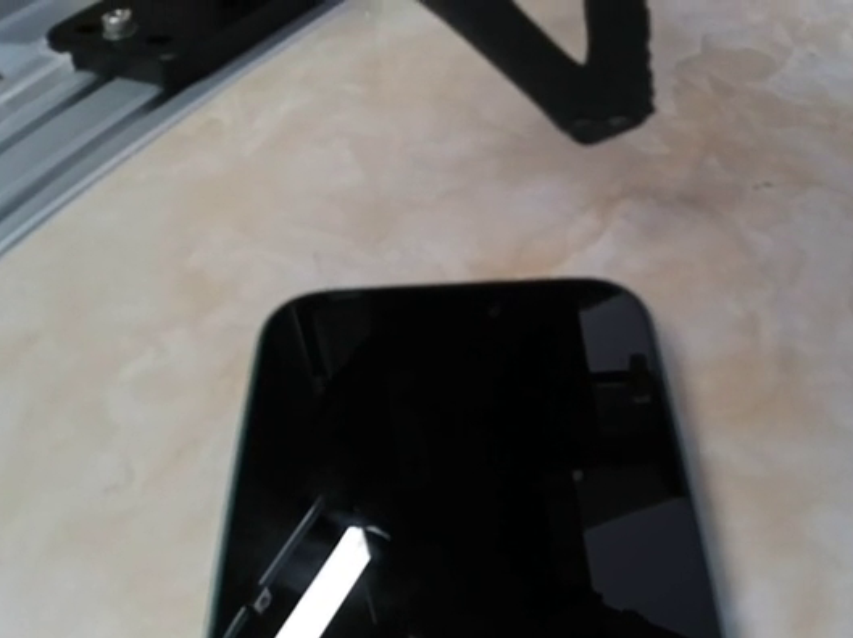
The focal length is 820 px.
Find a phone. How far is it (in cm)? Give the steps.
Position in the image: (465, 579)
Edge pixels: (226, 526), (699, 526)
Apparent size = 699 - 226 = 473 px
Real size ≈ 7.2 cm
Distance = focal length × real size / apparent size = 820 × 7.2 / 473 = 12.5 cm
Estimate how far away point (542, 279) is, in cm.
15.4
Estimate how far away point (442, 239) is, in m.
0.18
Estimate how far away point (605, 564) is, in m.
0.12
